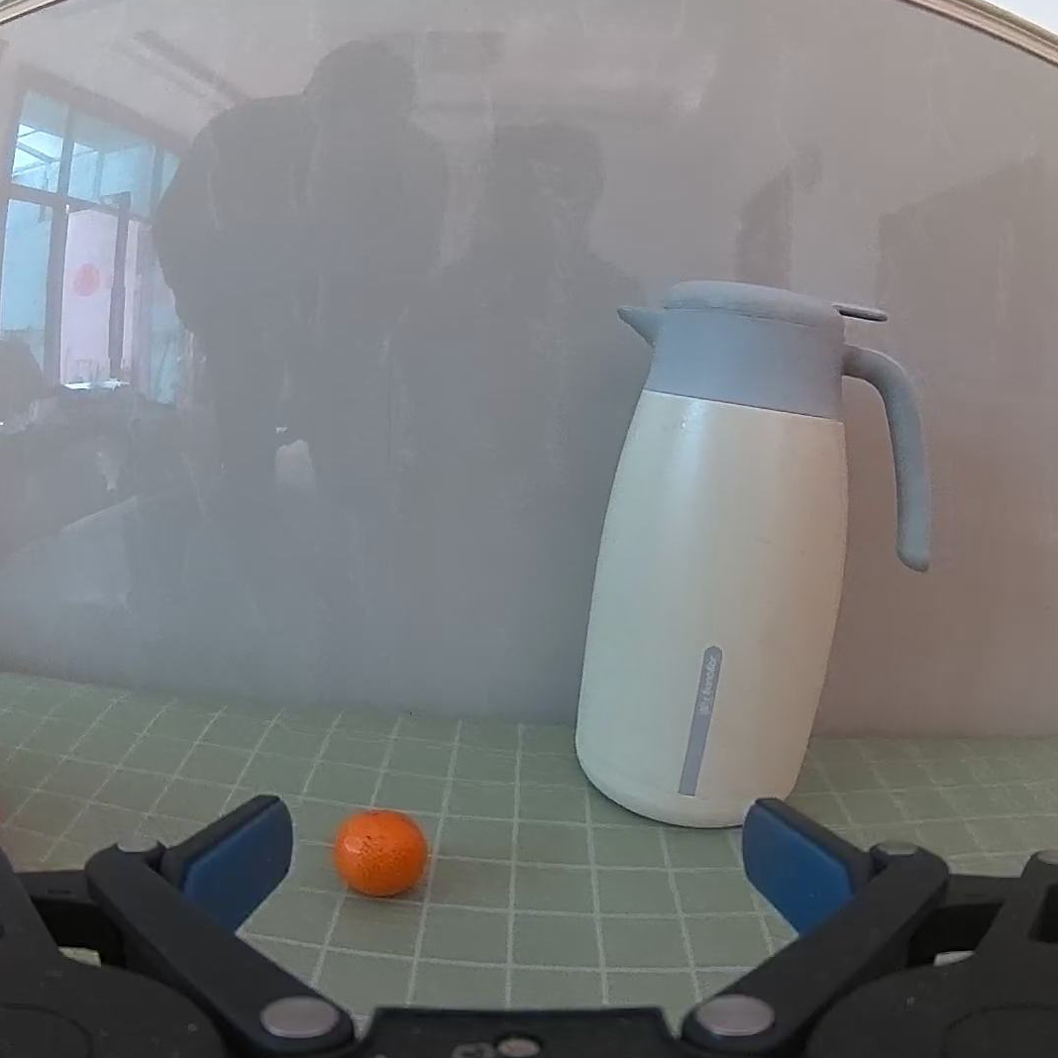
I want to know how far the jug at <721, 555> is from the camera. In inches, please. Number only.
13.0
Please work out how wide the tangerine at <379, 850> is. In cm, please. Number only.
4.1
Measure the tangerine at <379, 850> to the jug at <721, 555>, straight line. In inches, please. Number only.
7.9
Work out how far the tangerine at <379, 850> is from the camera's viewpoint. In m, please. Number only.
0.297
